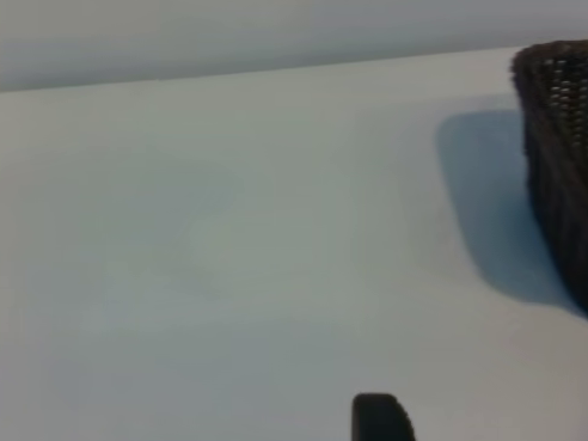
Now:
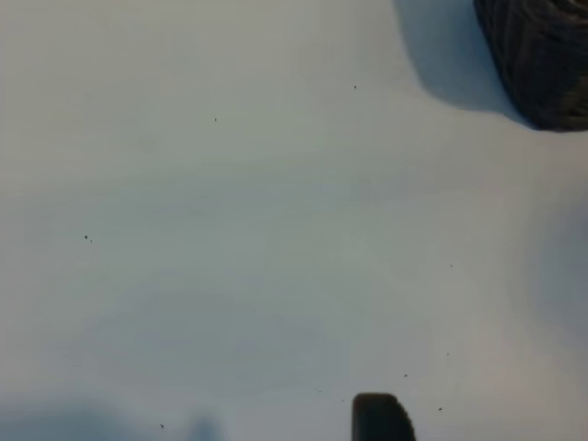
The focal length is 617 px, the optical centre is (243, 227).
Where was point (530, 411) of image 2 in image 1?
out of view
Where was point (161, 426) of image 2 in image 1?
out of view
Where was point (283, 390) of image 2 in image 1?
out of view
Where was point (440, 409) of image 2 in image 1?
out of view
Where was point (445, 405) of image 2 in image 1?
out of view
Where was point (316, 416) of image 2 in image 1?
out of view
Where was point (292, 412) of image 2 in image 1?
out of view
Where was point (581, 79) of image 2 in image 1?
out of view
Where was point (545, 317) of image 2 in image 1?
out of view
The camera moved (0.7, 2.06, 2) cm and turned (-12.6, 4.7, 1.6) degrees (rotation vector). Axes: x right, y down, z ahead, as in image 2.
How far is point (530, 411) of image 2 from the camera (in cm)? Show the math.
In image 1: out of view, so can't triangulate
Estimated depth ≈ 22.8 cm
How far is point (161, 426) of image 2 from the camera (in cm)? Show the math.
In image 1: out of view, so can't triangulate
Estimated depth ≈ 22.2 cm
